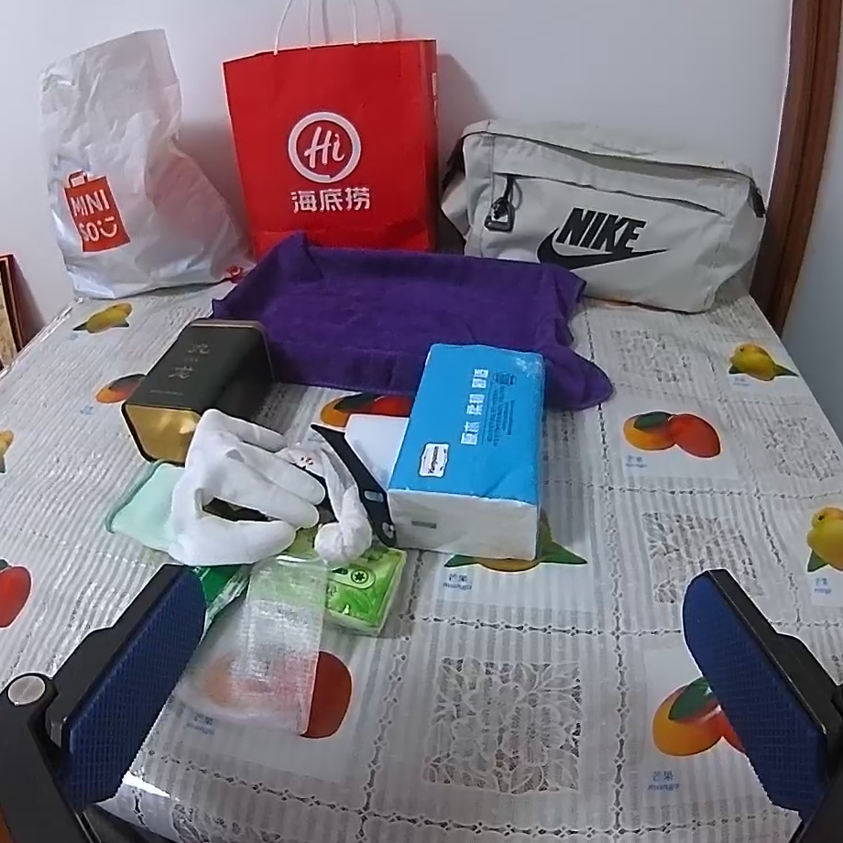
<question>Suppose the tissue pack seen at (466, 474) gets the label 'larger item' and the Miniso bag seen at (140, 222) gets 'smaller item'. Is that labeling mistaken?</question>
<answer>yes</answer>
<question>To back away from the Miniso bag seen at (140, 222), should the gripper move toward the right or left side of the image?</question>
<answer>right</answer>
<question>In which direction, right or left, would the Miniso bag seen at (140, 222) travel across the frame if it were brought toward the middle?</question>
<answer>right</answer>
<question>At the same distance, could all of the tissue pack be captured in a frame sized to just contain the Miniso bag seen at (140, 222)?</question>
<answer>yes</answer>
